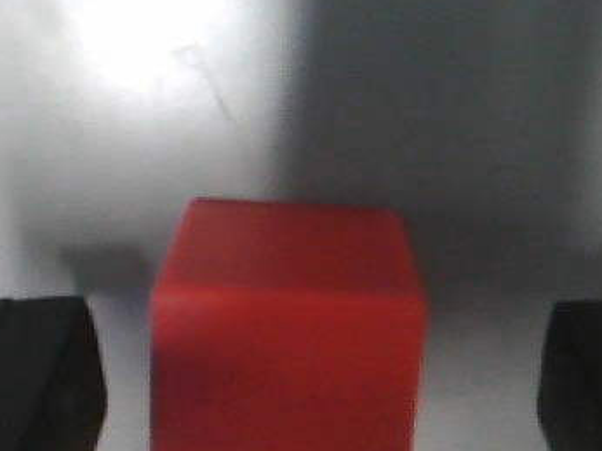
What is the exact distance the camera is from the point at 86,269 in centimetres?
14.3

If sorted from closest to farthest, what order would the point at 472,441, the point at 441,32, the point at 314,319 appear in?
the point at 314,319, the point at 441,32, the point at 472,441

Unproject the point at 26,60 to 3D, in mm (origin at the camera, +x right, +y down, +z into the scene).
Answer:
(-42, -25, 131)

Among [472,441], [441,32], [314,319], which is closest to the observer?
[314,319]

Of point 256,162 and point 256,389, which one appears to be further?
point 256,162

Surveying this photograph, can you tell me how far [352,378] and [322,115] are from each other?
0.043 m

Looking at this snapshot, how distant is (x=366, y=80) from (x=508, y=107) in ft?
0.072

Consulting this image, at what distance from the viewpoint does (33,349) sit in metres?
0.111

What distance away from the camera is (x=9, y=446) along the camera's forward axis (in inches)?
3.72

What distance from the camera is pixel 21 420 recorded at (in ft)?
0.324

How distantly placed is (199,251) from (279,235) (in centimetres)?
1.2

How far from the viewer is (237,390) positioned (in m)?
0.109

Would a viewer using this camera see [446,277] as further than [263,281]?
Yes

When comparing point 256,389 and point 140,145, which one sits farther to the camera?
point 140,145

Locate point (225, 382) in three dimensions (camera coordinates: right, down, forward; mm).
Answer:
(-9, 19, 109)

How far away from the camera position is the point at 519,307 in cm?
14.1

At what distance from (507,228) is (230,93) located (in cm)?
4.8

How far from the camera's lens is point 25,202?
0.458 ft

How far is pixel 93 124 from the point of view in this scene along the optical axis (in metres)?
0.134

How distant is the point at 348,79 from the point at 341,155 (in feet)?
0.040

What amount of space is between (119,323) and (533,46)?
0.080 m

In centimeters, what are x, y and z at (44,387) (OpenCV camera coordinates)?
(-3.0, 1.9, 10.5)

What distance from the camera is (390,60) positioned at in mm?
128
